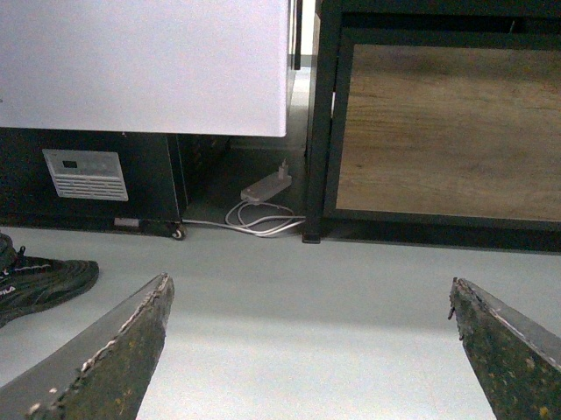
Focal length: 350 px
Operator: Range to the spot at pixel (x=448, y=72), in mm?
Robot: 742mm, roughly.
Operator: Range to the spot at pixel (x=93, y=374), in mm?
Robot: 64mm, roughly.
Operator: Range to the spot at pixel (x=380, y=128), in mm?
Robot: 818mm, roughly.
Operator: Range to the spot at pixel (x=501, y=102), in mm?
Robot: 767mm, roughly.
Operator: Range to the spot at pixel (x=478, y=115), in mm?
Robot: 787mm, roughly.
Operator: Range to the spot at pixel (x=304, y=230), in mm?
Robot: 993mm, roughly.
